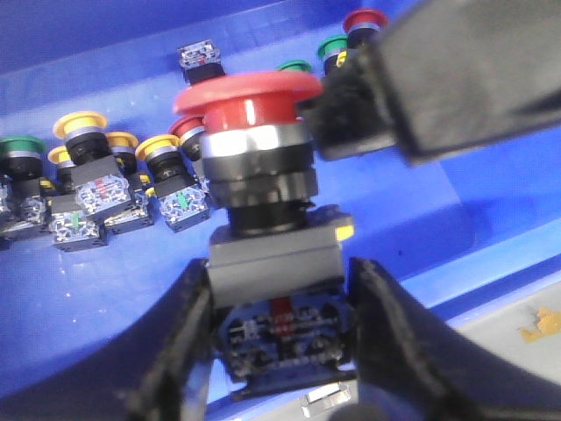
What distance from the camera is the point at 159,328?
81mm

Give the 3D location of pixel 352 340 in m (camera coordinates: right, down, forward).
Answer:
(0.018, 0.037, 0.108)

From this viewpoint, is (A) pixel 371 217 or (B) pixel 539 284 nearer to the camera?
(B) pixel 539 284

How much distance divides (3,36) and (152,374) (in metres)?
0.391

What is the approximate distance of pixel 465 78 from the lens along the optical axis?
0.066 meters

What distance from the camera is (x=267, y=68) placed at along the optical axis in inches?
16.47

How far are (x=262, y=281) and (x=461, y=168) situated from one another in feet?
0.999

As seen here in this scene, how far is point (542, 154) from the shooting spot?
0.906ft

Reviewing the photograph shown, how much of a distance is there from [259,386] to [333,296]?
2.8 centimetres

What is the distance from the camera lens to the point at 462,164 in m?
0.358

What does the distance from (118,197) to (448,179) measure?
0.276 metres

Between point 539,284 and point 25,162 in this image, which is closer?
point 539,284

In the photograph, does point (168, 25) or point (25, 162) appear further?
point (168, 25)

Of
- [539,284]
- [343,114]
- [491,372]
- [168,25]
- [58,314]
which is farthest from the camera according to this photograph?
[168,25]

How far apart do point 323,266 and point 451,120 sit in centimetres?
4.9

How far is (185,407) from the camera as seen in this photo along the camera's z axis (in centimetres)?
8.5

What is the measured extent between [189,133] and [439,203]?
224 mm

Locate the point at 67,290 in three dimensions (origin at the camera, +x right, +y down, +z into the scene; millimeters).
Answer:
(-167, 78, 339)

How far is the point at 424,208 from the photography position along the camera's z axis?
376mm

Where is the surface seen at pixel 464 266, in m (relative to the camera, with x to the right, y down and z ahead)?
(0.084, 0.035, 0.200)

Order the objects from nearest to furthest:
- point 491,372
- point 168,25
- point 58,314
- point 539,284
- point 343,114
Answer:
point 491,372 → point 343,114 → point 539,284 → point 58,314 → point 168,25

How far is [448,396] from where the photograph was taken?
0.060 m

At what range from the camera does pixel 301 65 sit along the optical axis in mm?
385
